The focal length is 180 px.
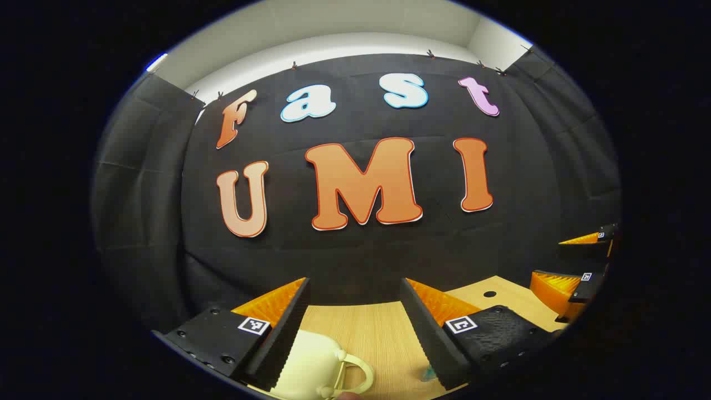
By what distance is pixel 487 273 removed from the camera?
590 mm

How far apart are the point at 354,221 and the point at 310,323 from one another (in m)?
0.51

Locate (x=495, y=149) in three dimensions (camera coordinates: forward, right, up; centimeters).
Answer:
(63.3, 67.5, 28.0)

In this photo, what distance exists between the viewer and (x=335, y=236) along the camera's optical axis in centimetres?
66.5

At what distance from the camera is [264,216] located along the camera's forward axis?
651 millimetres

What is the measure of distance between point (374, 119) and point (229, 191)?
0.73 meters

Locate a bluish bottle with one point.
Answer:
(427, 373)

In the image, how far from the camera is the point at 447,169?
2.167 ft

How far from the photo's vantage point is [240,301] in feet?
2.22

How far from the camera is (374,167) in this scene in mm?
663

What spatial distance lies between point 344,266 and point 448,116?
34.49 inches

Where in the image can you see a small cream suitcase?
(308,367)

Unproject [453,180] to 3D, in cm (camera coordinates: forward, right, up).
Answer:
(65.7, 40.7, 9.4)

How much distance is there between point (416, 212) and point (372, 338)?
0.54m

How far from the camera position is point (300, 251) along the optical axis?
0.67 meters

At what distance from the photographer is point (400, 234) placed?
2.194 ft
